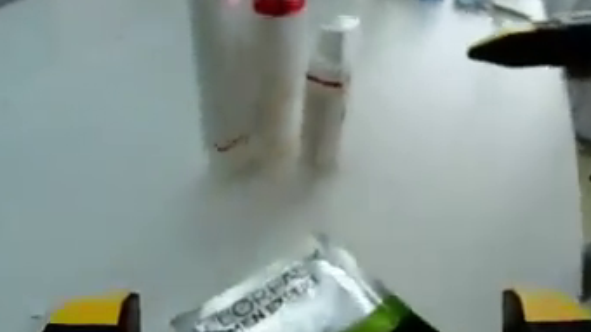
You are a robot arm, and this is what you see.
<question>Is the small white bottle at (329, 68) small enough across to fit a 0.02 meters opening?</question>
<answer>no</answer>
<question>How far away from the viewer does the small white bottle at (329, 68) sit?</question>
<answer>24.2 centimeters</answer>
